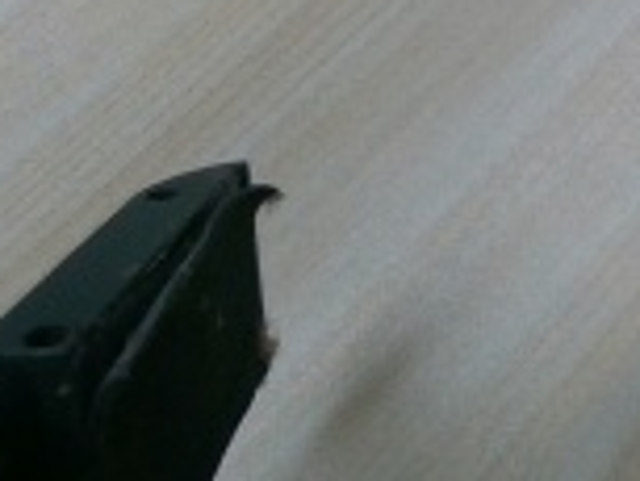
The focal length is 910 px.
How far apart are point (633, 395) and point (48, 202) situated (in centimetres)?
9.1

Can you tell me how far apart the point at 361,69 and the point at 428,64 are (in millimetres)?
11

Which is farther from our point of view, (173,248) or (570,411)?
(570,411)

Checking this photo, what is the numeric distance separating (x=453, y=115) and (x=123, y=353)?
0.247 ft

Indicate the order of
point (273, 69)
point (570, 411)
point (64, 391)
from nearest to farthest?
point (64, 391) < point (570, 411) < point (273, 69)

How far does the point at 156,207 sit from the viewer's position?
90 millimetres

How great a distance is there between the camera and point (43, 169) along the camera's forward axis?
15.0 centimetres

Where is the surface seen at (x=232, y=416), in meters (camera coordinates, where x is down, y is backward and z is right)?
(0.017, -0.096, -0.008)

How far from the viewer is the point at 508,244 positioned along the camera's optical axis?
127 millimetres

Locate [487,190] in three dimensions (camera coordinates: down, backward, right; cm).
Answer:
(-0.7, -13.1, 2.4)

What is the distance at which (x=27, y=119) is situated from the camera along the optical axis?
15.4 centimetres

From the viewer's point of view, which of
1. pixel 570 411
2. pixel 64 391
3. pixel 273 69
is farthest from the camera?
pixel 273 69

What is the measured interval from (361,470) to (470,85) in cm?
5.8

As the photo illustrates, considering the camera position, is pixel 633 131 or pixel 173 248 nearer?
pixel 173 248

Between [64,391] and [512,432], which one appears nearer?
[64,391]

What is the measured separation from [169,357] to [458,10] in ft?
0.27

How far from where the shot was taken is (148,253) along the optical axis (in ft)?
0.27

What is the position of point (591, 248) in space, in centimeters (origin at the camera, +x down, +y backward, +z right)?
(0.1, -12.4, 3.8)

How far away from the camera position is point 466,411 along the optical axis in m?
0.12

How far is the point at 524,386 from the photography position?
4.75 inches

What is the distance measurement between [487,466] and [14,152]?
8.7cm

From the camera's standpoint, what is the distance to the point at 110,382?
72 mm

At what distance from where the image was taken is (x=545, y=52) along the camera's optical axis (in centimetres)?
13.5
